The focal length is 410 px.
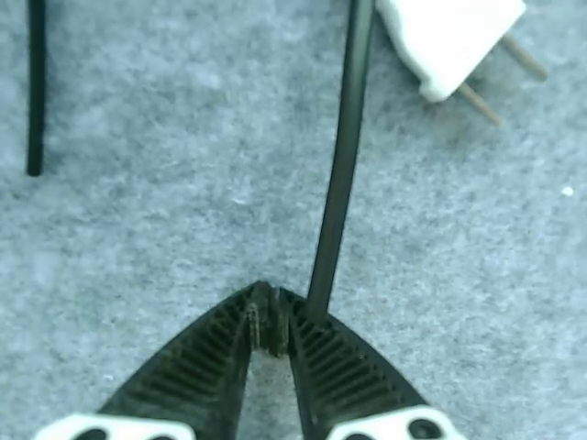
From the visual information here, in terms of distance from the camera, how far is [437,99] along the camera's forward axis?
0.092 meters

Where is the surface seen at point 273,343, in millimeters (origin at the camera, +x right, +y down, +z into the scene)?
(-8, 33, 111)

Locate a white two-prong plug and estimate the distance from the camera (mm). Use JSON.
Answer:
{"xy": [448, 36], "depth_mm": 84}

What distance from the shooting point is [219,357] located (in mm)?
92

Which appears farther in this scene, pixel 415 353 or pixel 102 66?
pixel 415 353

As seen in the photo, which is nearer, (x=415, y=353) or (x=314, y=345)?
(x=314, y=345)

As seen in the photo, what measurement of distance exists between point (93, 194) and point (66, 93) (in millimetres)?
25

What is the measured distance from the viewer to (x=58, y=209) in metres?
0.108

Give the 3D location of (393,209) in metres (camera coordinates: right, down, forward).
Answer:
(0.024, -0.003, 0.109)

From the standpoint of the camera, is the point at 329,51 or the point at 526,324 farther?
the point at 526,324

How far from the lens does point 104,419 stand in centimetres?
7.3

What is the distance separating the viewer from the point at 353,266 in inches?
4.49

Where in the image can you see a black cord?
(340, 184)

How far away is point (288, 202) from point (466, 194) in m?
0.046

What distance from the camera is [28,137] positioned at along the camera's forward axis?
9.8 centimetres

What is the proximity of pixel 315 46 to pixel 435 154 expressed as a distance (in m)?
0.040

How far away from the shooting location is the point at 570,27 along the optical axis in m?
0.095

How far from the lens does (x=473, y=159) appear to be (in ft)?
0.344
